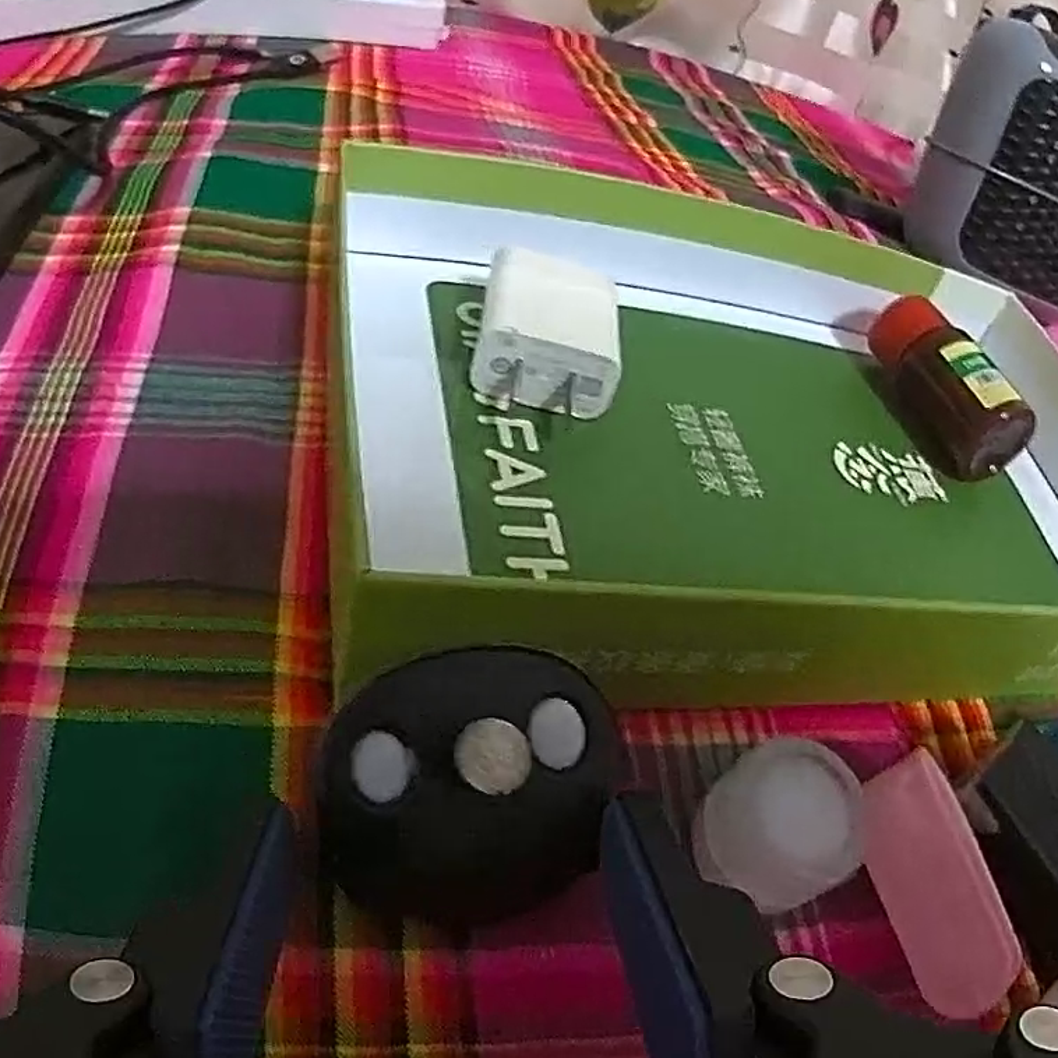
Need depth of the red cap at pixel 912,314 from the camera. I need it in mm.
Roughly 223 mm.
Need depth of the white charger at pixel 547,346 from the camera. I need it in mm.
Roughly 183 mm.
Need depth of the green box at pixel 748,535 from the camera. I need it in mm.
Roughly 185 mm.
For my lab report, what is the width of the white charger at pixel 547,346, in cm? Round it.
Looks like 3 cm.
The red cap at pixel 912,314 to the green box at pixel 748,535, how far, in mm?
It's about 109 mm.
